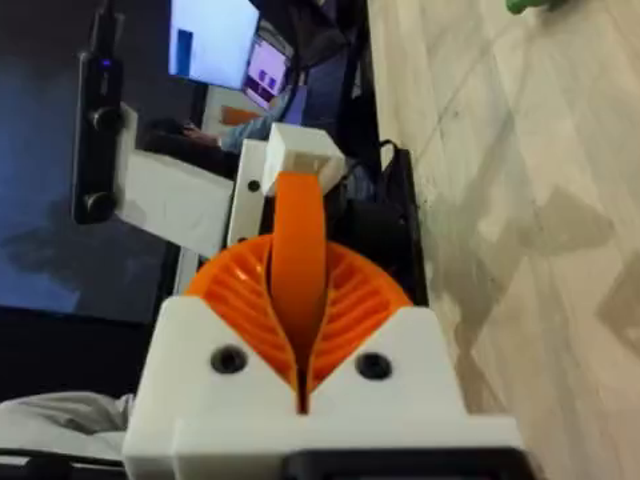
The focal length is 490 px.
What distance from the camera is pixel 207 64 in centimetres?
180.9

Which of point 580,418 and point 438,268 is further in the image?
point 438,268

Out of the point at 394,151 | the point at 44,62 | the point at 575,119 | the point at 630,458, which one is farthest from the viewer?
the point at 44,62

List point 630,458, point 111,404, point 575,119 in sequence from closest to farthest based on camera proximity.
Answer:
1. point 630,458
2. point 575,119
3. point 111,404

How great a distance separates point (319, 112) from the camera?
914 mm

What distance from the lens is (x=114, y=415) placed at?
1.23m

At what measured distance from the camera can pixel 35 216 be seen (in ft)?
6.57

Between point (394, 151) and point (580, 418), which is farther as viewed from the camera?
point (394, 151)

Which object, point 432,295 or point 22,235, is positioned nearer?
point 432,295

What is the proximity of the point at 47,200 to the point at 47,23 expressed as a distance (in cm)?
94.6

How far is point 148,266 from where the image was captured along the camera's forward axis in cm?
211.7

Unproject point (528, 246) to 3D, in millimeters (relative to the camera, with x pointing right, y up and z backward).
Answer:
(139, -4, -336)

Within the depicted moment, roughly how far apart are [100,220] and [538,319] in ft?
1.00

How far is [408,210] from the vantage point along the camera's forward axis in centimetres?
49.0

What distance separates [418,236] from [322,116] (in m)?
0.49

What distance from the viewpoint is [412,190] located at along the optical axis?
1.662 ft

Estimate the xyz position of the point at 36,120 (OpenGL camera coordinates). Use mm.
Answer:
(-1286, 542, -2131)

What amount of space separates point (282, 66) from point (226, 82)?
261 millimetres

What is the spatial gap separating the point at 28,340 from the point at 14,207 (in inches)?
29.74

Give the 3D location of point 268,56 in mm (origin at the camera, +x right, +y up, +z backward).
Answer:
(-183, 650, -1709)

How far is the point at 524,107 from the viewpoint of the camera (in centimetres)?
36.1

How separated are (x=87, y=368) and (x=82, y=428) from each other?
36.7 cm

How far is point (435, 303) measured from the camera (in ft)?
1.44
